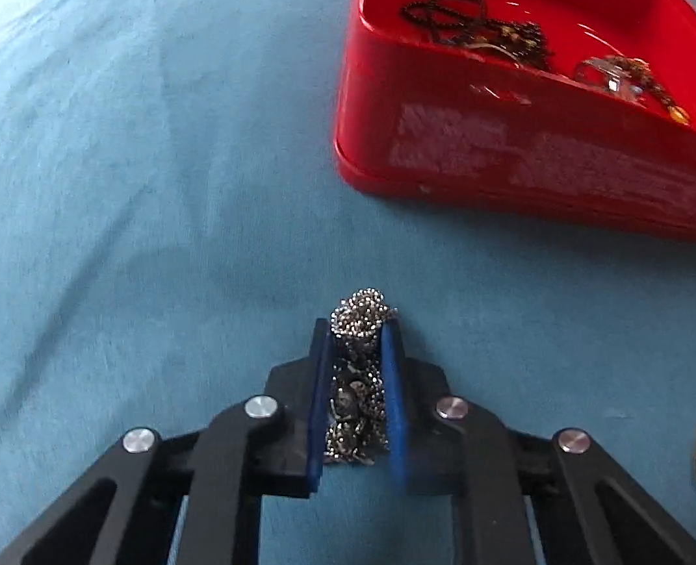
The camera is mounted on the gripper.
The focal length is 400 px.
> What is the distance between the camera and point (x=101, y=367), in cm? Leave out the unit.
11.6
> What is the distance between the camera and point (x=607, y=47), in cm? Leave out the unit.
21.9
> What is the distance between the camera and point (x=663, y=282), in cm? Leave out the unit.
14.8
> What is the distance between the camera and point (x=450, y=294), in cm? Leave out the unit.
13.7
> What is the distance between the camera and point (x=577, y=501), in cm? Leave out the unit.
5.5
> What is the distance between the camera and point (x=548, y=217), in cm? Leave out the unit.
14.9
